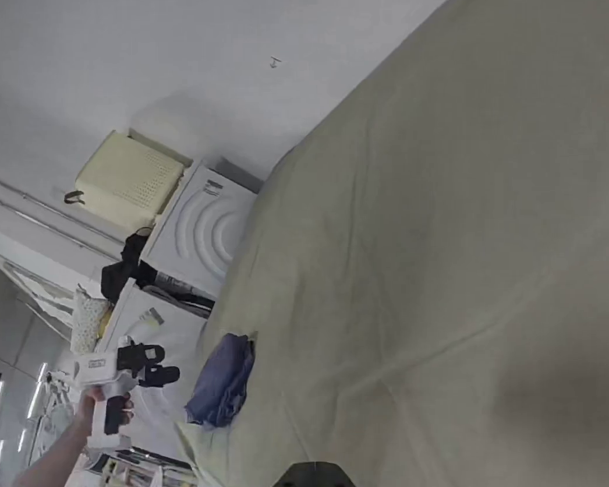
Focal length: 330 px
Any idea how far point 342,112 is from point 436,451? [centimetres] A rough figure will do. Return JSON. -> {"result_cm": 96}
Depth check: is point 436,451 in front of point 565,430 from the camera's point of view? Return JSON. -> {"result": false}
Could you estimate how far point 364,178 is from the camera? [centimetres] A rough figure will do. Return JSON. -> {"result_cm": 50}
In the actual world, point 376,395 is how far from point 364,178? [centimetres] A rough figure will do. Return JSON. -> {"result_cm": 34}
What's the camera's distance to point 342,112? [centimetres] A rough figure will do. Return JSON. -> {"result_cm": 97}
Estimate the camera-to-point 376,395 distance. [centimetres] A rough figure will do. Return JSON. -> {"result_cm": 24}
